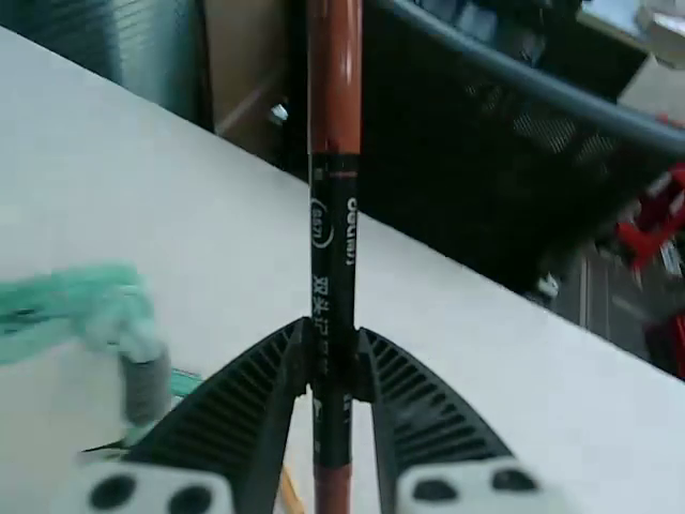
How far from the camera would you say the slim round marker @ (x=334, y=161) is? About 4.8 inches from the camera.
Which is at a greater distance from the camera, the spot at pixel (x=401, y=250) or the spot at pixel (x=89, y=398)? Probably the spot at pixel (x=401, y=250).
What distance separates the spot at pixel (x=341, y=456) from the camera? About 5.7 inches from the camera.
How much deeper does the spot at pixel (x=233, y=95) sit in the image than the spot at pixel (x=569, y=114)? Roughly 33.9 inches farther from the camera.
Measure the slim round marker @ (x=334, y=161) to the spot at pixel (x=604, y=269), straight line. Approximately 77.9 inches.
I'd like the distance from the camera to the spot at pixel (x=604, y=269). I'd estimate 72.8 inches.
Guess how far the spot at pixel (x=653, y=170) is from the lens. About 18.3 inches from the camera.
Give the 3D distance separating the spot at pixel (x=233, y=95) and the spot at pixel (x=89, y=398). Roughly 44.5 inches.
